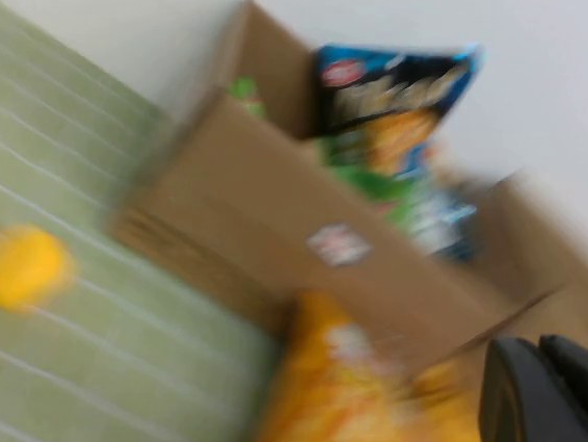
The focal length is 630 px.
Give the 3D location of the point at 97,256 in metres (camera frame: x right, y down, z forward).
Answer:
(-0.140, 0.025, 0.447)

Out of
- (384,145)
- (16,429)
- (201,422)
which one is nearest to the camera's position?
(16,429)

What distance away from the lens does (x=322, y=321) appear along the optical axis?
1.517 ft

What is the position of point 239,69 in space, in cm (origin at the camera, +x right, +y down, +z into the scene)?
(-5.1, -14.2, 58.9)

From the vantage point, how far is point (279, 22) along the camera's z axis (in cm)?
57.1

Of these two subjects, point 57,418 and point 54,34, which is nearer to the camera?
point 57,418

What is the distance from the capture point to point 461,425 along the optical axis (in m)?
0.533

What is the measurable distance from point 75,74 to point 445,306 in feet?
1.265

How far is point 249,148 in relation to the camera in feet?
1.369

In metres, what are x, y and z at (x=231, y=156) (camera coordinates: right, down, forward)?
(-0.042, -0.043, 0.421)

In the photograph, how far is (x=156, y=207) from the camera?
1.465ft

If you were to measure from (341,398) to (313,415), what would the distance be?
0.024 m

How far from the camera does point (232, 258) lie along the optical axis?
1.554 feet

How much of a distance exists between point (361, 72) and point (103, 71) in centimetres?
25.1

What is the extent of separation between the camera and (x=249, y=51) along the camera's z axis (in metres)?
0.580

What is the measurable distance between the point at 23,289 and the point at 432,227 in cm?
35.3

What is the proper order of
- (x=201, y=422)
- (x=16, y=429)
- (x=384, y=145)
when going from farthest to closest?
(x=384, y=145) → (x=201, y=422) → (x=16, y=429)

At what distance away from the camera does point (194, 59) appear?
23.58 inches

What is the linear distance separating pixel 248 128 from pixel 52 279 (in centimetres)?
15.3

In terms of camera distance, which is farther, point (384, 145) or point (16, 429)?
point (384, 145)

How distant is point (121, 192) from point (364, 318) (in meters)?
0.222

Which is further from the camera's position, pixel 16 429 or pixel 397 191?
pixel 397 191

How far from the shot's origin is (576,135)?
650 mm
